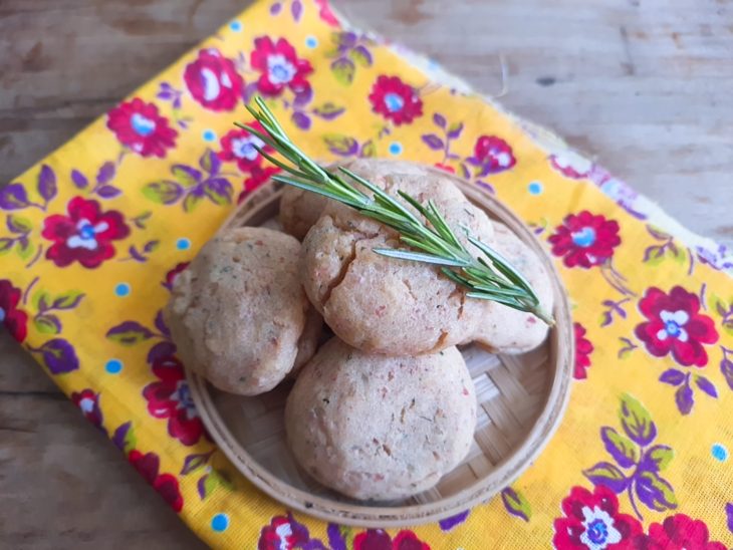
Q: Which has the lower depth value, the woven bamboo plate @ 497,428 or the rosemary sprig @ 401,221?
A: The rosemary sprig
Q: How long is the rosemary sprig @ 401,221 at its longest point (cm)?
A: 11.0 cm
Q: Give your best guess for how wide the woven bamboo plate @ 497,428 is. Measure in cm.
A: 12.5 cm
